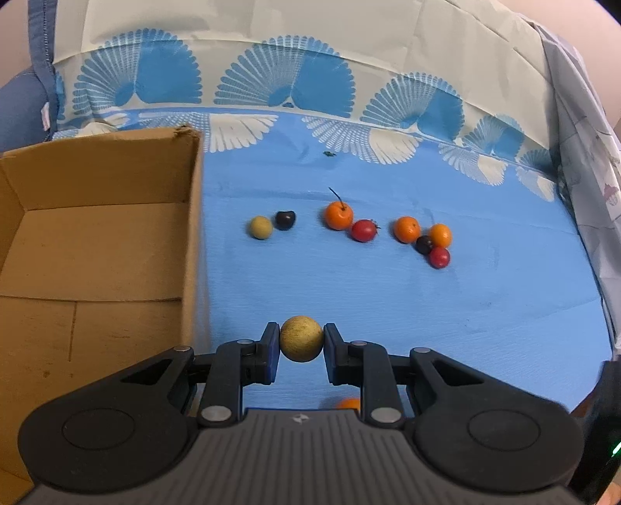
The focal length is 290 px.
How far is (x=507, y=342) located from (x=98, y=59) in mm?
810

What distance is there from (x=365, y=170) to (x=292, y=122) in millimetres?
154

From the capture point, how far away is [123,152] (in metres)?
0.244

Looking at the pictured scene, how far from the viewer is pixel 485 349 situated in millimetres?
315

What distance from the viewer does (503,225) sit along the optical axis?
0.473m

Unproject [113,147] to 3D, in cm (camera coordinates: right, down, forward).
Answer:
(-19.6, -11.6, 23.5)

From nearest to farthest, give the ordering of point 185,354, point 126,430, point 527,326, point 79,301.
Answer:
point 126,430, point 185,354, point 79,301, point 527,326

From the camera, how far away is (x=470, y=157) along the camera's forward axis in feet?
1.916

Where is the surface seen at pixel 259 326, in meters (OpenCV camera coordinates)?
(-0.045, 0.068, 0.289)

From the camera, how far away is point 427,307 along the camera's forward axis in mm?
337

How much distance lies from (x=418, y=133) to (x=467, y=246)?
317mm

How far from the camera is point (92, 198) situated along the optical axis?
27.8 centimetres

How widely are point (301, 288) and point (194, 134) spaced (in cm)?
20.0

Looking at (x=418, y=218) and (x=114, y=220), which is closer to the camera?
(x=114, y=220)

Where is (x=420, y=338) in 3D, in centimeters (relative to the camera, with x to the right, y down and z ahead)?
(13.8, 9.3, 31.0)

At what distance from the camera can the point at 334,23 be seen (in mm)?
394

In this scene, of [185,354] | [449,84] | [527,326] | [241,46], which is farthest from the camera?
[449,84]

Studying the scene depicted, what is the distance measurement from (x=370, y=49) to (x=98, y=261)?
0.571 m

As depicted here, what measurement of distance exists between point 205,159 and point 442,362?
42.4cm

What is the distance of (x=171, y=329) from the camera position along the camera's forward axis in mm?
238

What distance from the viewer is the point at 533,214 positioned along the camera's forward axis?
0.534 m

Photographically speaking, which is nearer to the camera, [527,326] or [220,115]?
[527,326]

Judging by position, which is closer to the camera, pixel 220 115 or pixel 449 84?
pixel 220 115
